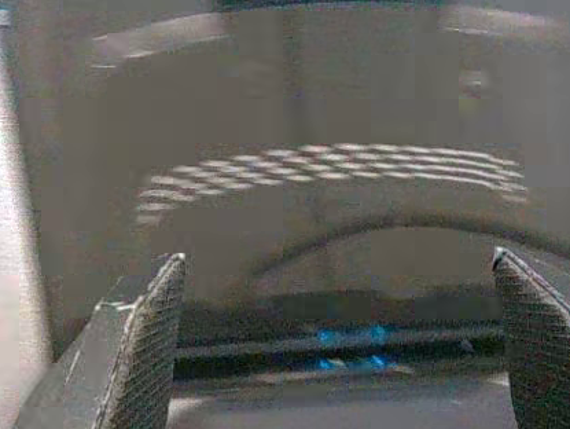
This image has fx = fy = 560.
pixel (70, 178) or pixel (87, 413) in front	Pixel (87, 413)
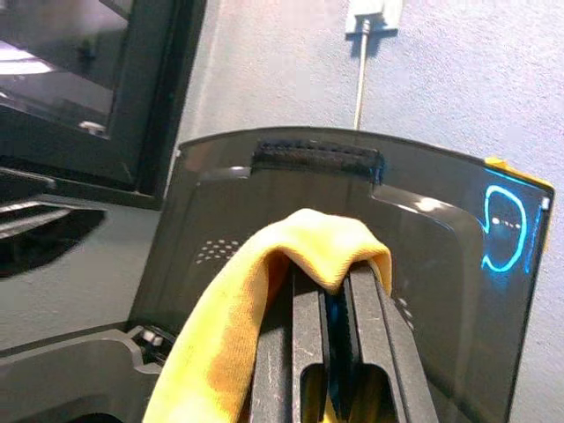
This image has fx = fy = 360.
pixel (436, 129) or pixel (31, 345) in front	Pixel (31, 345)
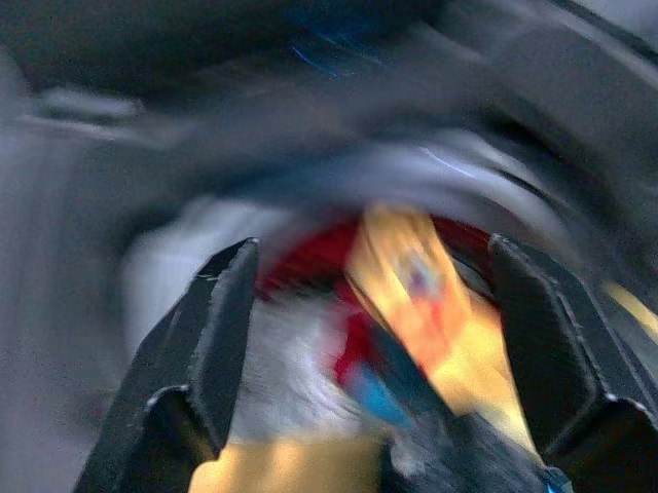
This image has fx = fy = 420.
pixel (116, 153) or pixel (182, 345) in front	Pixel (182, 345)
